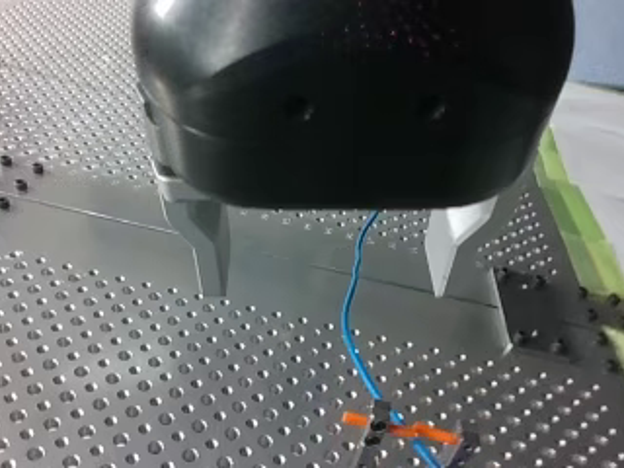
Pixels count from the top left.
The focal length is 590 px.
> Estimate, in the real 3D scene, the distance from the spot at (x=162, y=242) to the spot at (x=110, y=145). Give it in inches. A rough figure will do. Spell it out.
Six inches
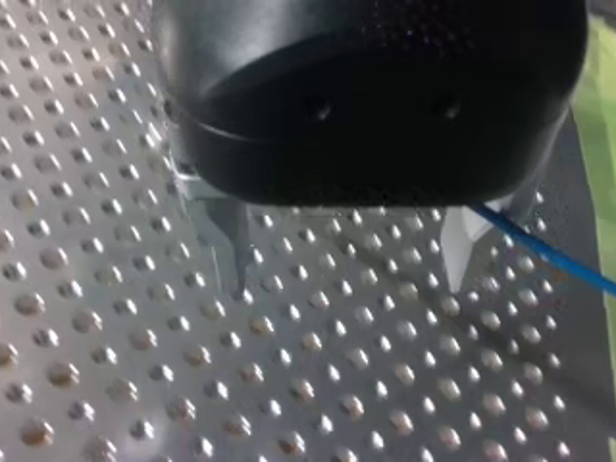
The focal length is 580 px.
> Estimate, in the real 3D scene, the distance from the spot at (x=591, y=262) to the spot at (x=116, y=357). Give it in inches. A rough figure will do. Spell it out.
Nine inches
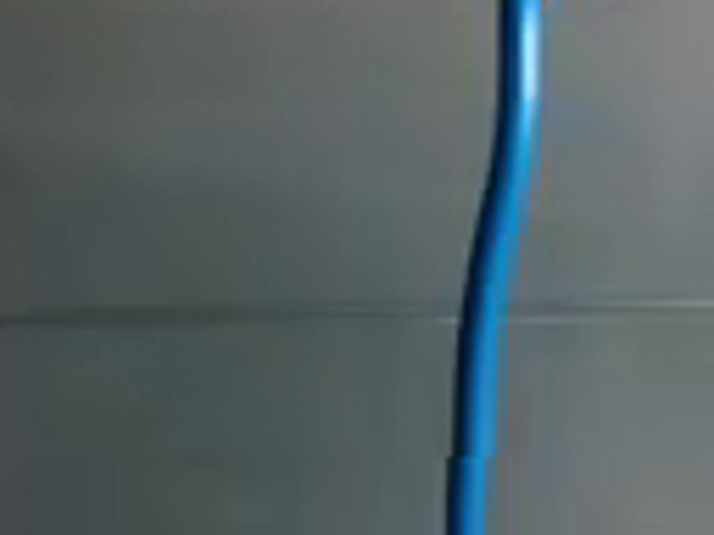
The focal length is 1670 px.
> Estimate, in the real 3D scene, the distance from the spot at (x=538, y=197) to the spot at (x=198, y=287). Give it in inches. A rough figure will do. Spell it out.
Three inches
